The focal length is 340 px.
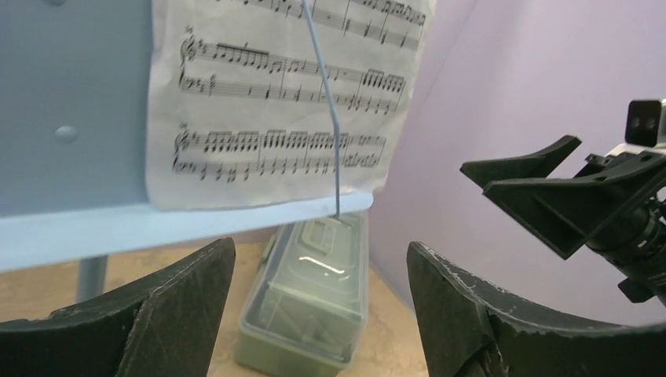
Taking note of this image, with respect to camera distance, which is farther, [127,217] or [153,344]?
[127,217]

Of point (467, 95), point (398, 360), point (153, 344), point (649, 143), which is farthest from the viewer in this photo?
point (467, 95)

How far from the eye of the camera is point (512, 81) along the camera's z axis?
796 millimetres

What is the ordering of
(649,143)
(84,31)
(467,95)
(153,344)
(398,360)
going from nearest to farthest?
(153,344), (84,31), (649,143), (398,360), (467,95)

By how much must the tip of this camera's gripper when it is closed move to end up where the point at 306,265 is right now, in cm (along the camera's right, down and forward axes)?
(-4.9, 11.1, 46.3)

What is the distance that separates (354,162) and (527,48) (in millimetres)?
704

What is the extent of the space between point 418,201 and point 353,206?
74.6 cm

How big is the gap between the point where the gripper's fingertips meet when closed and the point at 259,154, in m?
0.114

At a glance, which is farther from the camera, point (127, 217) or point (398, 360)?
point (398, 360)

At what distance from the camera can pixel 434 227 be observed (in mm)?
957

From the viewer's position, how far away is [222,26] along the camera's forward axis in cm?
18.6

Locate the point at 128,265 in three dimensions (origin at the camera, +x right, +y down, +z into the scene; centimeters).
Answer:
(-44.9, 15.8, 71.5)

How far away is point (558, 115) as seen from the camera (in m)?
0.720

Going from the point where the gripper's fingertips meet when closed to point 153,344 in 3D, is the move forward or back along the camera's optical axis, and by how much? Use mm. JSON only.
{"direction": "back", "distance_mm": 67}

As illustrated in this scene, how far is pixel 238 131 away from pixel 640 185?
0.299 metres

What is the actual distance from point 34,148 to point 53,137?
0.033 feet

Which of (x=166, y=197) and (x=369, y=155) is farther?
(x=369, y=155)

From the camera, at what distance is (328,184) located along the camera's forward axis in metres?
0.289

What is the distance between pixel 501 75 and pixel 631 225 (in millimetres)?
634

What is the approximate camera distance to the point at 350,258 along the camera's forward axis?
683mm

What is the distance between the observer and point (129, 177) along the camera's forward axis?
19.8cm

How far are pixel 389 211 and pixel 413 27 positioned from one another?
2.802ft

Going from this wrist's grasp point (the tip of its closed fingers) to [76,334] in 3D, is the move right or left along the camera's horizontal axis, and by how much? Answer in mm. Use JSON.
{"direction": "left", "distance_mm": 37}

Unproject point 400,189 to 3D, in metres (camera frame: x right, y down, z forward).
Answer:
(0.196, -0.005, 1.058)

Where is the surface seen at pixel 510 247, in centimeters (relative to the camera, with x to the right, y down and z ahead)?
(40.8, 13.2, 79.5)

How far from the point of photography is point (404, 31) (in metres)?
0.263

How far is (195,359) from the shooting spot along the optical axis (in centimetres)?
10.6
